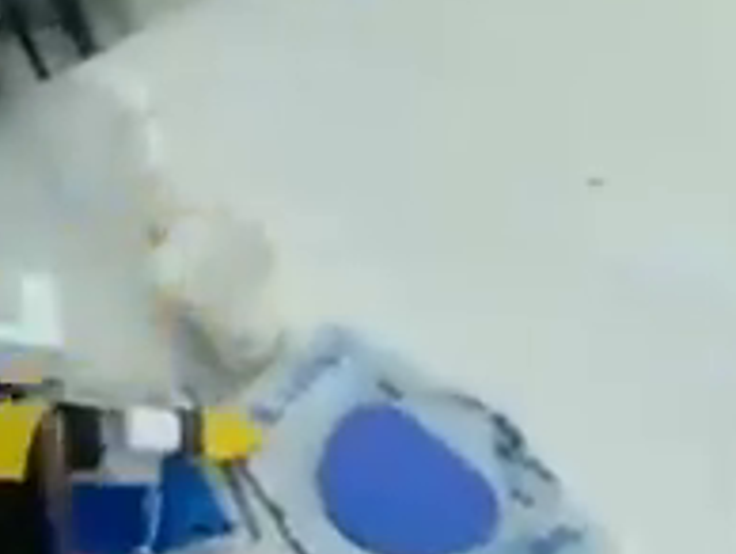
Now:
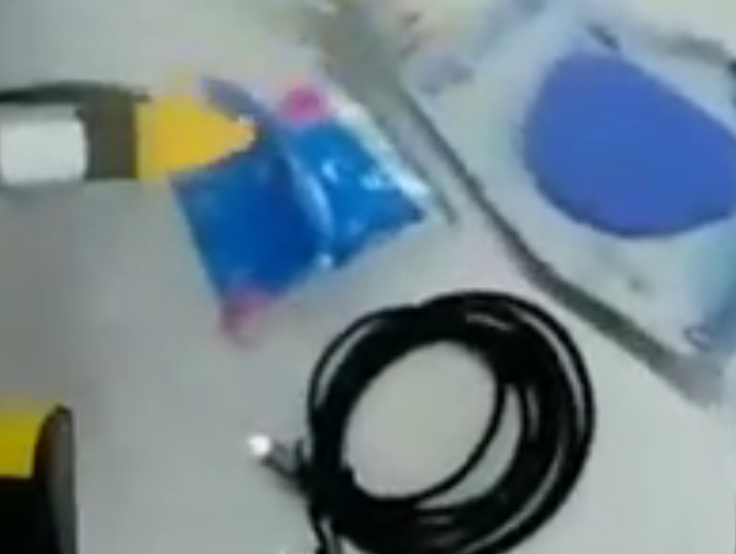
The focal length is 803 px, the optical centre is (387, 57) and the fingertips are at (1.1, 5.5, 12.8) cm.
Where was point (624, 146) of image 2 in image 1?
[396, 484]
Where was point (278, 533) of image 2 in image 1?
out of view
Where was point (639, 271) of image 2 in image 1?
out of view
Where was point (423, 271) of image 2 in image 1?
out of view
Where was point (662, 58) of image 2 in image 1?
[436, 411]
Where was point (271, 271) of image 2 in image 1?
[108, 548]
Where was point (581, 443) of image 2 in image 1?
out of view
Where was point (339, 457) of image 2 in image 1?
out of view
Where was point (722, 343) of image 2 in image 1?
out of view
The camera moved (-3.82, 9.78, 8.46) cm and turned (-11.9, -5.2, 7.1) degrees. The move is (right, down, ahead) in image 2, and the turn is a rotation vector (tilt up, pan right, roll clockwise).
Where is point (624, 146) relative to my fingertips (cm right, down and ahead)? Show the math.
Match in image 1: (396, 484)
Lens distortion: too large to triangulate
Depth ≈ 32.8 cm
Right of the camera ≈ 10.0 cm
Down from the camera ≈ 3.7 cm
Offset = (right, down, depth) - fingertips = (10.0, 3.7, 32.8) - (1.1, 5.5, 12.8) = (8.9, -1.8, 20.0) cm
If I closed now, would that point be between the fingertips? no
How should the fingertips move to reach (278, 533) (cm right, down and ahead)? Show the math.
Match in image 1: out of view, so can't triangulate
Depth ≈ 26.6 cm
Right of the camera ≈ -4.2 cm
Down from the camera ≈ 18.2 cm
Offset = (right, down, depth) - fingertips = (-4.2, 18.2, 26.6) - (1.1, 5.5, 12.8) = (-5.3, 12.7, 13.8) cm
If I closed now, would that point be between the fingertips? no
